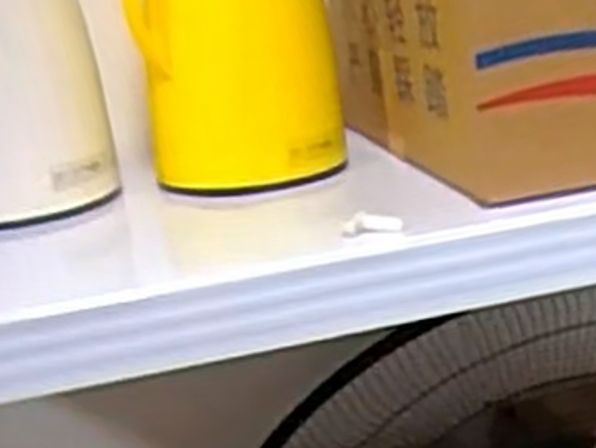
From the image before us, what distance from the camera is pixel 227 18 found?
0.921m

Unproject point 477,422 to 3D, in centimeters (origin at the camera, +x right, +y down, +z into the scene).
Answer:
(16.9, 18.7, 112.3)

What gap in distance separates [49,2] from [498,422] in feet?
1.787

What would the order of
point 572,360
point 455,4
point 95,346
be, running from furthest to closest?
point 572,360, point 455,4, point 95,346

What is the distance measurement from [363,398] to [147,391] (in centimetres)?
21.0

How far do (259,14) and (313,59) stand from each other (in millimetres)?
53

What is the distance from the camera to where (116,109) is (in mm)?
980

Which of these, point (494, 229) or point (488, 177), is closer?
point (494, 229)

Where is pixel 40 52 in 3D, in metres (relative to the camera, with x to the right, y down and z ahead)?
(-0.206, -0.138, 0.979)

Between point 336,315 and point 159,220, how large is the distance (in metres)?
0.271

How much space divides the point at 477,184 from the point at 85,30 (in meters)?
0.349

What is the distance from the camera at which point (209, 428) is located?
3.772 feet

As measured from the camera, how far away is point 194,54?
942 mm

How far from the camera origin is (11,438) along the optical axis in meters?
1.175

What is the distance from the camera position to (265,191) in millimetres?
916

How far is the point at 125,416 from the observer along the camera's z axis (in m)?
1.152

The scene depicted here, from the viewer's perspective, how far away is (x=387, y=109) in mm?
995

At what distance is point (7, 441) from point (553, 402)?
1.710 ft

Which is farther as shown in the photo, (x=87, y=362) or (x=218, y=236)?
(x=218, y=236)

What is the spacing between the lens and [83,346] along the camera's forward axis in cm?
70.4

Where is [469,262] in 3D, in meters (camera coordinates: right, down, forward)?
(0.105, 0.023, 0.733)

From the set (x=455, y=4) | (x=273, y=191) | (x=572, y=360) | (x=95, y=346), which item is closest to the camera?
(x=95, y=346)

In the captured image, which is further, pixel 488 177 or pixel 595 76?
pixel 488 177
